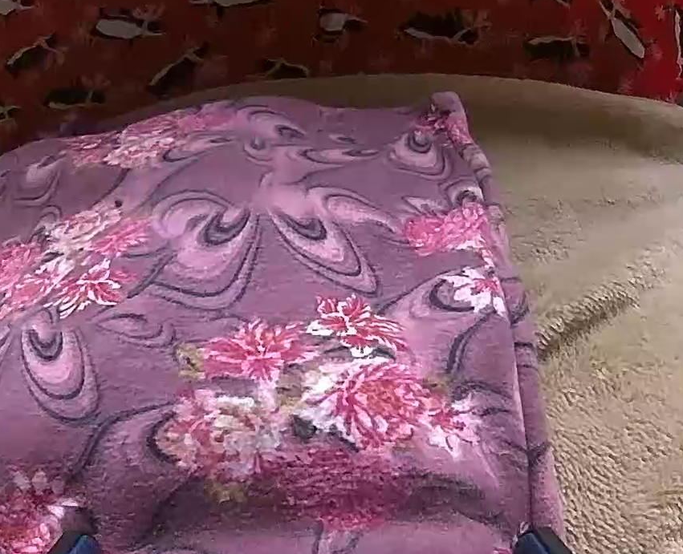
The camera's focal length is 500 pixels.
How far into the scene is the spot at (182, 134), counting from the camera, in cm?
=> About 18.1 cm
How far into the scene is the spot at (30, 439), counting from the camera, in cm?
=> About 9.6 cm
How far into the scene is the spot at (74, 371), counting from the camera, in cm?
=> About 10.7 cm
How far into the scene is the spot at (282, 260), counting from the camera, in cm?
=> About 13.4 cm
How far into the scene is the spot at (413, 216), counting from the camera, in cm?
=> About 15.2 cm
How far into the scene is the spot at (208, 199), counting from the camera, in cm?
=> About 15.2 cm
